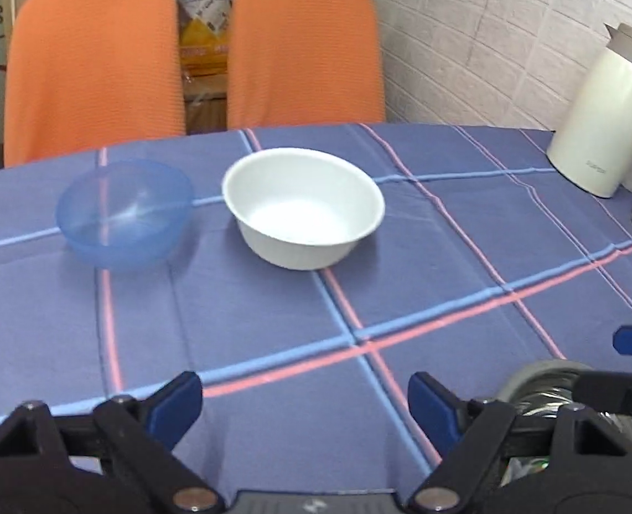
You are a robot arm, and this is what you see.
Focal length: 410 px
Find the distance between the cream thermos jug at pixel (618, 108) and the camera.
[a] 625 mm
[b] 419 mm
[b]
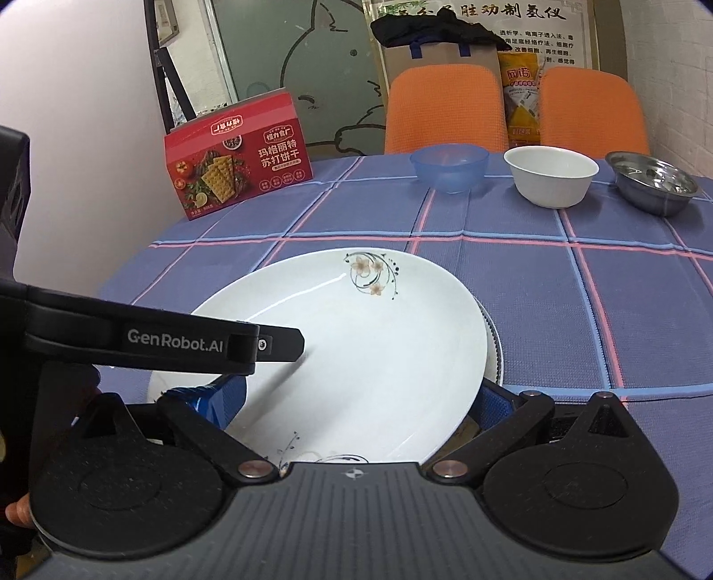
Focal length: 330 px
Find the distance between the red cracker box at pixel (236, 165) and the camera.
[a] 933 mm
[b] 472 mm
[b]
